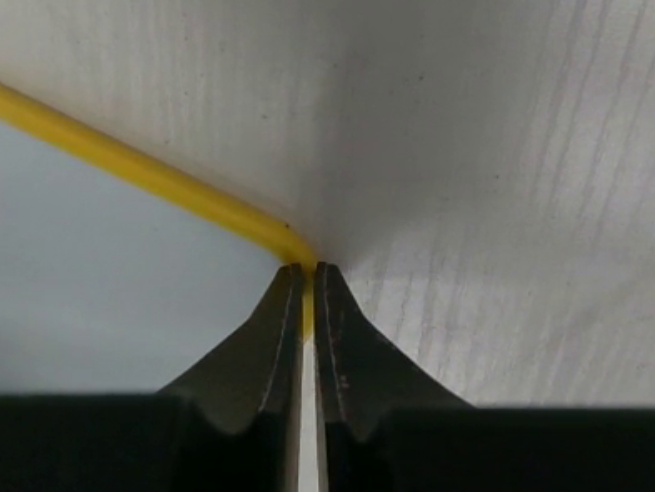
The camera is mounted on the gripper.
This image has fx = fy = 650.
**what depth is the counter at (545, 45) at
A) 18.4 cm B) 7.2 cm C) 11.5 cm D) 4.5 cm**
C

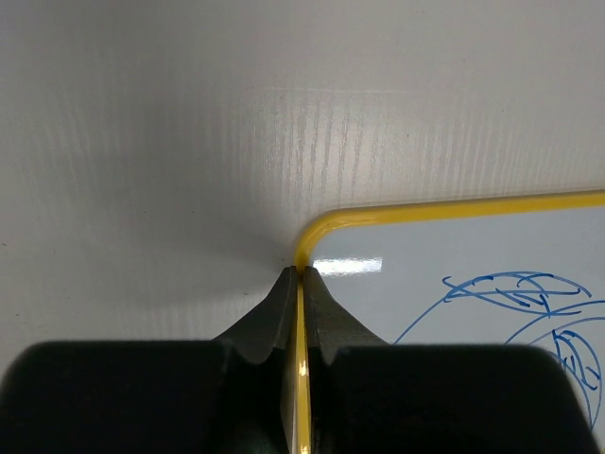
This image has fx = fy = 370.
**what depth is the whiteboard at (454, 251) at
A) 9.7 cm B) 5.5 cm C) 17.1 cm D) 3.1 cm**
C

